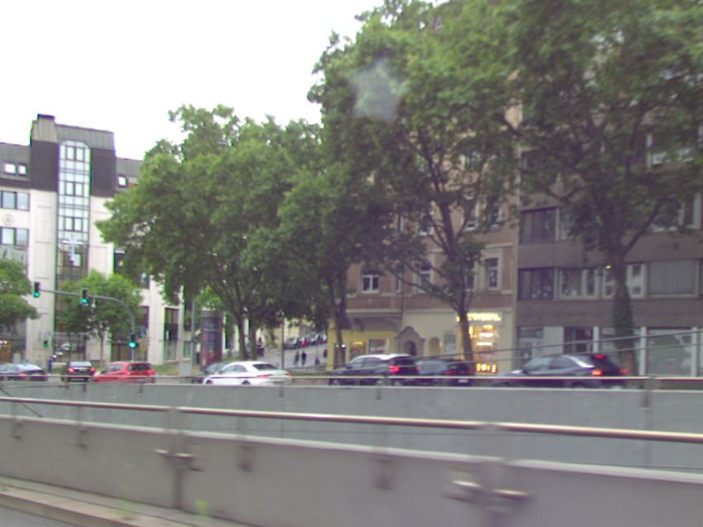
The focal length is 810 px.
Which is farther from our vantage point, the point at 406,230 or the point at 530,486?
the point at 406,230

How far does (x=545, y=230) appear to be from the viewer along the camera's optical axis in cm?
4173

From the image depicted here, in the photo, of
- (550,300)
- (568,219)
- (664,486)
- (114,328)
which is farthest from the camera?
(114,328)

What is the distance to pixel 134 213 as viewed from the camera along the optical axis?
46.5 meters

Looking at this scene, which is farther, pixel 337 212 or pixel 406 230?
pixel 406 230

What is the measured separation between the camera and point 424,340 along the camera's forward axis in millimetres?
47198

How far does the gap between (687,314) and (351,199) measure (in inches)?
618

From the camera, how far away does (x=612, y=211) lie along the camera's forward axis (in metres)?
28.9

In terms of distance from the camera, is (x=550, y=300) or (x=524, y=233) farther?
(x=550, y=300)

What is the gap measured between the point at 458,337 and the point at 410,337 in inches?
147

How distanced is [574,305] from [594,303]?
1135 mm

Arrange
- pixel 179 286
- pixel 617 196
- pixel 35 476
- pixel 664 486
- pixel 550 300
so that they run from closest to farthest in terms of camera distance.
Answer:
1. pixel 35 476
2. pixel 664 486
3. pixel 617 196
4. pixel 550 300
5. pixel 179 286

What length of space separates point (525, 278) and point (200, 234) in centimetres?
2190

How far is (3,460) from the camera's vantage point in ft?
31.9

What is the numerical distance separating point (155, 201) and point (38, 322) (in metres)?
37.0

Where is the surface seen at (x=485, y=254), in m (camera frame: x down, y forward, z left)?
(-0.48, 44.23, -7.45)

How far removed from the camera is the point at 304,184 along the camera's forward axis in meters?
37.6

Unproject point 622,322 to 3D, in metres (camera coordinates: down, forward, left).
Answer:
(2.23, 31.44, -10.85)

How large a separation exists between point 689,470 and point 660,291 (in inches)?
989

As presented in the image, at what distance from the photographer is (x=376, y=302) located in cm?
4918

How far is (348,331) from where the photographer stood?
52.7 metres

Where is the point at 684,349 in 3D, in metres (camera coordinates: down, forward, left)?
(4.00, 38.04, -16.29)

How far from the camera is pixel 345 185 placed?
34.7m
